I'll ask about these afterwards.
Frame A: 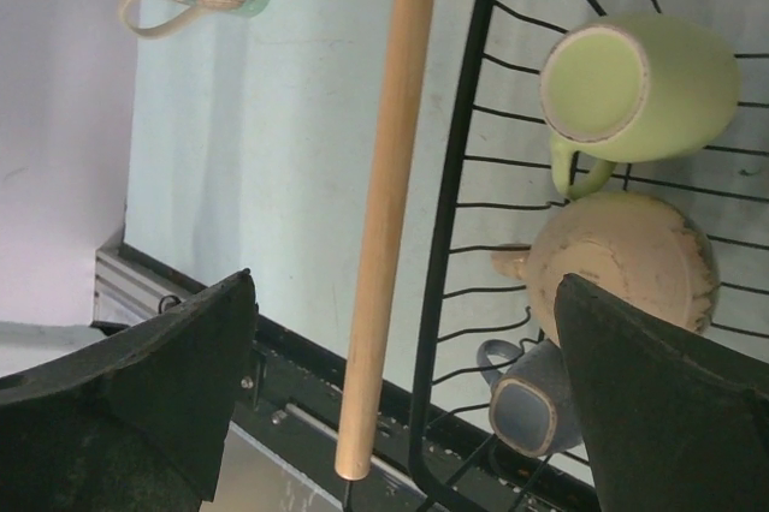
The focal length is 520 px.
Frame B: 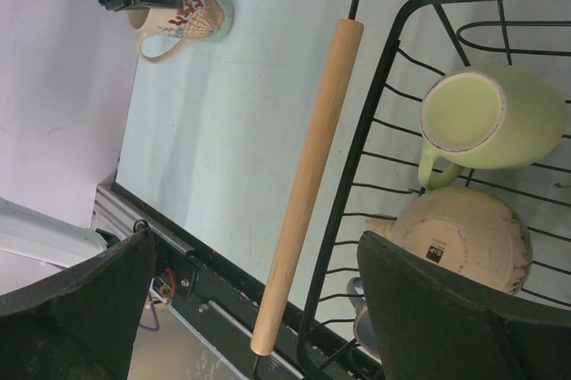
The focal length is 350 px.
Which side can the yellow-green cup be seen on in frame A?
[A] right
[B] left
[A]
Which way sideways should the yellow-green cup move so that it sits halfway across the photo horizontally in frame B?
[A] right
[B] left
[B]
